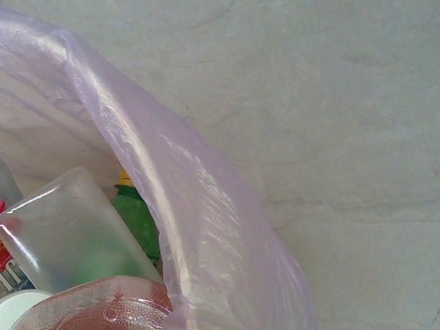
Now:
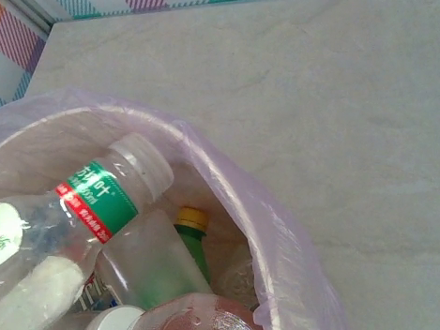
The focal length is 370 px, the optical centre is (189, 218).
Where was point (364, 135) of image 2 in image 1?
[340, 76]
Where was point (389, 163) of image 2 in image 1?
[368, 108]
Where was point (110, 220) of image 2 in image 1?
moved
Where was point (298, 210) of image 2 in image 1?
[266, 164]
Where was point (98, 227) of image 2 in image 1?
moved
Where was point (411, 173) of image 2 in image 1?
[391, 119]
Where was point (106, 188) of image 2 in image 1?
moved
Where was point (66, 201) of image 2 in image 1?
moved
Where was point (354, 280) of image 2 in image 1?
[326, 241]
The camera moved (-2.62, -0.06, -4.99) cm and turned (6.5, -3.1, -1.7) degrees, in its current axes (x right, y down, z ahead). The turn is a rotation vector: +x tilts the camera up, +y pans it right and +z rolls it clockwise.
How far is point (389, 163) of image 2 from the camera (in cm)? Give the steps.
Match in image 1: (368, 108)
Lens distortion: small
Corrected for the turn = (368, 108) rotated by (-6.5, 3.1, 1.7) degrees = (391, 156)
Disparity in y = 156 − 163 = -7 px, too small to triangulate
Depth ≈ 40.5 cm
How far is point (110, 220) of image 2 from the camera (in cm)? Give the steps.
Match in image 1: it moved, so can't triangulate
Depth ≈ 19.2 cm
